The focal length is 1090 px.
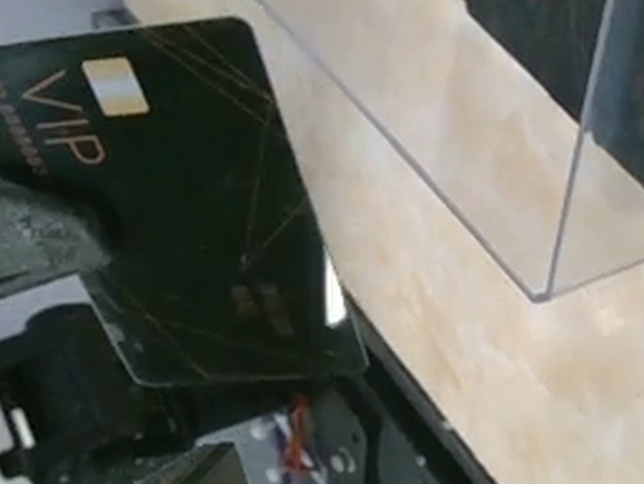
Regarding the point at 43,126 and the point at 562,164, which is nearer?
the point at 43,126

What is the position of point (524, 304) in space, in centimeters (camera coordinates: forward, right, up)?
(37.6, 7.2, -2.2)

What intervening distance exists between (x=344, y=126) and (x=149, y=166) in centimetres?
27.4

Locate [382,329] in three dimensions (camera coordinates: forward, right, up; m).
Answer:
(0.502, 0.029, -0.041)

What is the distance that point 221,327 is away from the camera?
0.223 meters

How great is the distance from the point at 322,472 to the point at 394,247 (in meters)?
0.200

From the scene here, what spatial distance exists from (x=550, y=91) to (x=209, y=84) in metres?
0.148

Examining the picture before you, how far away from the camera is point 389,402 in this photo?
1.701 ft

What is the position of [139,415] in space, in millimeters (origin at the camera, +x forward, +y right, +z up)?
(542, -85, -84)

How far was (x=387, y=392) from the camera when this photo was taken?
0.516 meters

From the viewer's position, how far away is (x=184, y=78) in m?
0.195

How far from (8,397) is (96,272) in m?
0.338

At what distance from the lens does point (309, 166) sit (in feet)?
1.727

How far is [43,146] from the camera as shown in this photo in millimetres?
210

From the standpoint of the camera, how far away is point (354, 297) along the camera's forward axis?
1.712 feet

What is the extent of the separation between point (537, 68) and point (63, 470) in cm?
31.8

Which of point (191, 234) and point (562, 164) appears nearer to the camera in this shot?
point (191, 234)

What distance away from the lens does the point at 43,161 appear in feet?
0.697

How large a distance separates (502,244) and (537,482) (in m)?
0.095

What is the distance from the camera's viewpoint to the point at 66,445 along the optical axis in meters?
0.527
